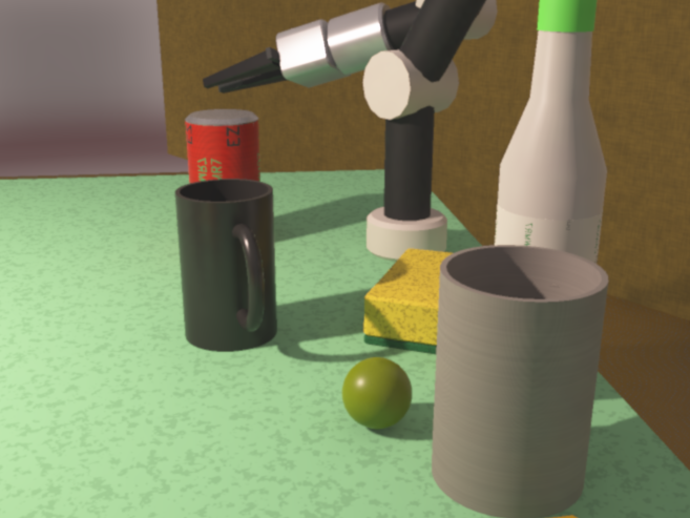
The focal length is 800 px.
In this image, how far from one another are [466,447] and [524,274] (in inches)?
3.78

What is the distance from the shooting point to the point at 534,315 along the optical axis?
34.3 centimetres

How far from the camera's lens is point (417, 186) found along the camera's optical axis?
71.1 centimetres

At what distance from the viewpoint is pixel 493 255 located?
16.22 inches

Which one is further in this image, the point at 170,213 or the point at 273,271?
the point at 170,213

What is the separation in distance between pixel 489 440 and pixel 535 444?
0.020m

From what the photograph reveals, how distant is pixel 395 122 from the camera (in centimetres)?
69.6

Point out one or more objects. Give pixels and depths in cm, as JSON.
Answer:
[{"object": "ball", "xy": [377, 393], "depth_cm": 43.3}, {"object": "mug", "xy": [516, 377], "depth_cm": 35.4}]

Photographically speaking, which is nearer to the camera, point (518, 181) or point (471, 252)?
point (471, 252)

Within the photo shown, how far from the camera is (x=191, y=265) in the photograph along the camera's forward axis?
1.753ft

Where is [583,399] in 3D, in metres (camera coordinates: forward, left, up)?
(0.368, -0.110, -0.065)

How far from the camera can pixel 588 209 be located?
44.5 cm

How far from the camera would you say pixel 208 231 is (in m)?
0.520

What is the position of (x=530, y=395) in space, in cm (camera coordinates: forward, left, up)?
(35.6, -8.3, -6.1)

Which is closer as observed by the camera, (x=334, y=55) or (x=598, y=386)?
(x=598, y=386)

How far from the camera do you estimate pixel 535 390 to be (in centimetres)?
35.5

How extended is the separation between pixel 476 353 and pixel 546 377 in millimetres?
32

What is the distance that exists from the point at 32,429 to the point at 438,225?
1.284ft
